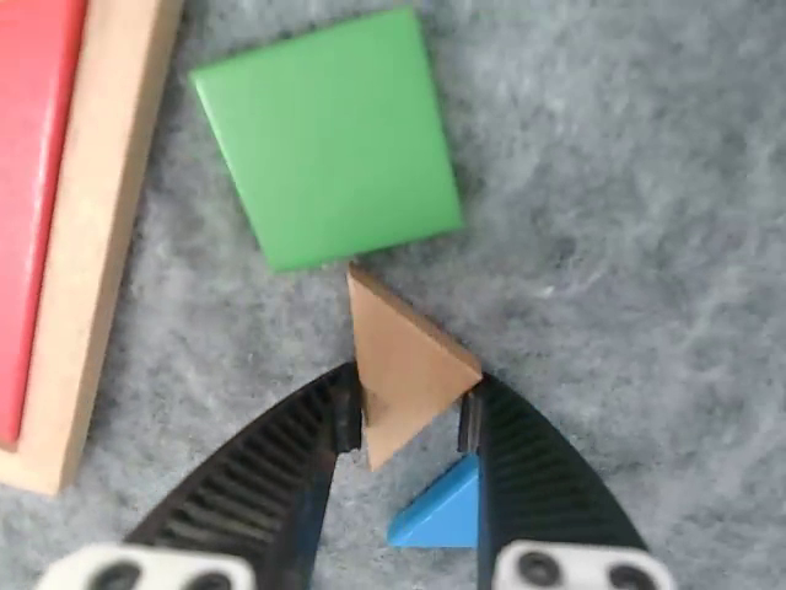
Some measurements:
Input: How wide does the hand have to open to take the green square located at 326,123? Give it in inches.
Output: about 1.5 inches
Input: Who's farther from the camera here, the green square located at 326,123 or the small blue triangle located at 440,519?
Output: the small blue triangle
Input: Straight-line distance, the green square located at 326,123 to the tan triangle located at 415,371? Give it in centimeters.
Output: about 5.1 centimeters
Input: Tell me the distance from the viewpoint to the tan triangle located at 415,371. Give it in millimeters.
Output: about 113 millimeters
